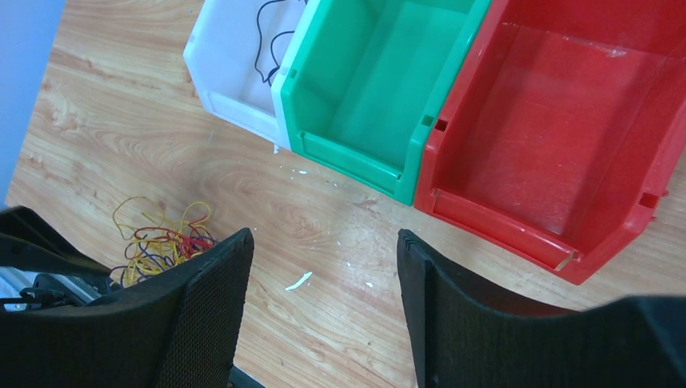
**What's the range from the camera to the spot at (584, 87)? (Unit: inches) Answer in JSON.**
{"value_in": 10.1}

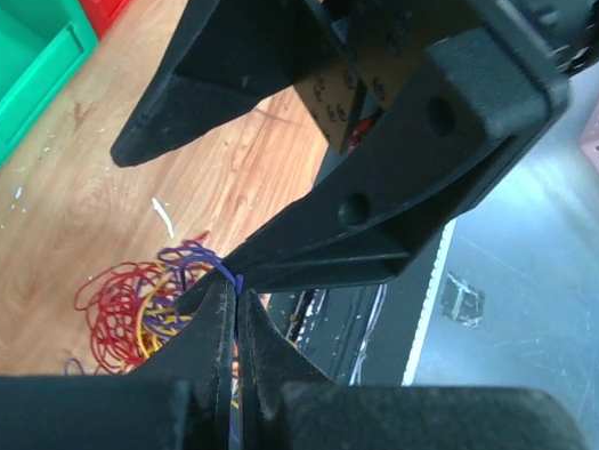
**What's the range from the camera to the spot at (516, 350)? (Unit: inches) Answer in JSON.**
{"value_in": 21.9}

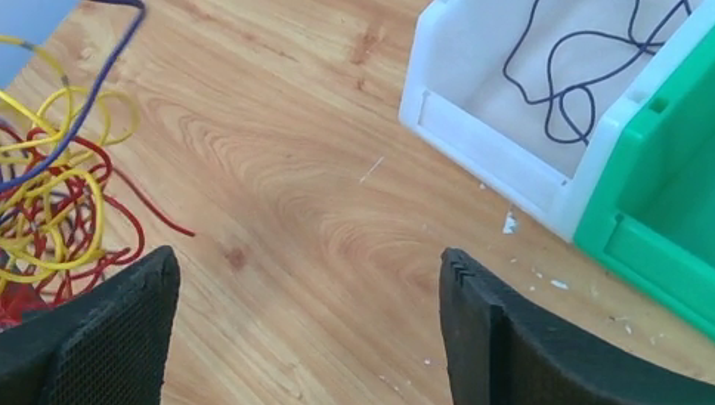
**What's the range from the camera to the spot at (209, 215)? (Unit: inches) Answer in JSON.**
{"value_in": 17.1}

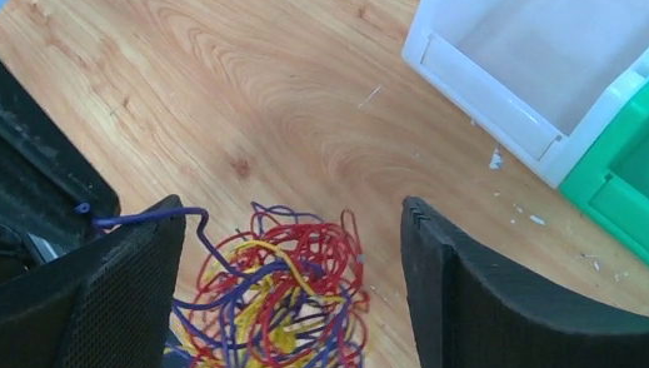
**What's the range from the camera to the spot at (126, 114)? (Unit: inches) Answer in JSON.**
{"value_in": 17.2}

